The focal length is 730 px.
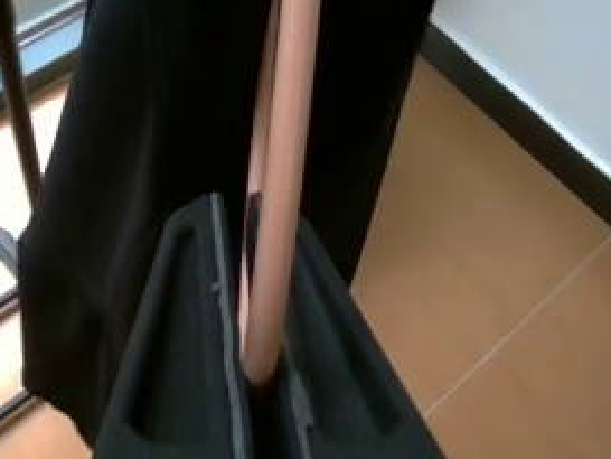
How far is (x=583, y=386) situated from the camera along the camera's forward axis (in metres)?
1.405

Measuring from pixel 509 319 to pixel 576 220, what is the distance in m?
0.287

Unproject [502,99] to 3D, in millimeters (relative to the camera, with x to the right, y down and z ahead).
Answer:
(396, -269, 1607)

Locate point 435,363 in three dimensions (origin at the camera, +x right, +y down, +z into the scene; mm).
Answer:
(225, 243, 1362)

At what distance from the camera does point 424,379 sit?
133.7 centimetres

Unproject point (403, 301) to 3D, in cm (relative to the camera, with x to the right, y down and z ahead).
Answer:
(17.5, 13.4, 140.9)

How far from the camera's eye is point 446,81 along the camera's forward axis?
1697mm

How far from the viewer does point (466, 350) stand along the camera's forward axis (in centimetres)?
138.8

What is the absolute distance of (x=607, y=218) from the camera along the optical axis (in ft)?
5.174

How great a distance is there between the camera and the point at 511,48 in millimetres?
1533

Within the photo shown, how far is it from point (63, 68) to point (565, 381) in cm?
115.4

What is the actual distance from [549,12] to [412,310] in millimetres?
599

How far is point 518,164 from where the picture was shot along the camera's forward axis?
1.624m

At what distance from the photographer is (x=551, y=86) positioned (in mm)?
1516

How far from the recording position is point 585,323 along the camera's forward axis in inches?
57.80

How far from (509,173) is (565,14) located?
336 millimetres
